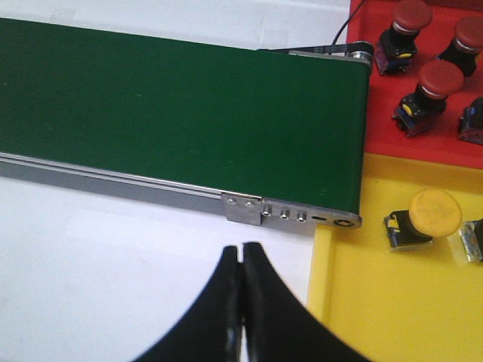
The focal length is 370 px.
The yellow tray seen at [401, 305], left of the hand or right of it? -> right
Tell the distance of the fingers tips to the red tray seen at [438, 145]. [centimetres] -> The gap is 34.2 centimeters.
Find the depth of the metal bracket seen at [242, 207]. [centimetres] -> Its depth is about 32.1 centimeters.
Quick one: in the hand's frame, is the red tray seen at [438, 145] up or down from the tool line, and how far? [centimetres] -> The up/down offset of the red tray seen at [438, 145] from the tool axis, in the tool frame, is 3.8 centimeters down.
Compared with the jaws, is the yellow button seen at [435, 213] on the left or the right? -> That's right.
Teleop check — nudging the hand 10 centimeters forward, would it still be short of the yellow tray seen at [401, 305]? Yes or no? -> Yes
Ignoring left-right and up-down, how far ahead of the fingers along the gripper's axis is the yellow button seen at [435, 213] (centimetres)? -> Around 15.6 centimeters to go.
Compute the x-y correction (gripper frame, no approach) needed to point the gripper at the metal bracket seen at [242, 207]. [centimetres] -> To center the metal bracket seen at [242, 207] on the tool axis, the gripper moves 0.1 centimeters to the left and 7.1 centimeters down.
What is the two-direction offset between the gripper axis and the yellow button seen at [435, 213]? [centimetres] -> Go 14.3 centimeters to the right and 5.7 centimeters down.
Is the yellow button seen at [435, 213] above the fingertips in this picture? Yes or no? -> Yes.
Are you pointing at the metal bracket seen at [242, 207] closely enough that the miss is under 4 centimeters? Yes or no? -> No
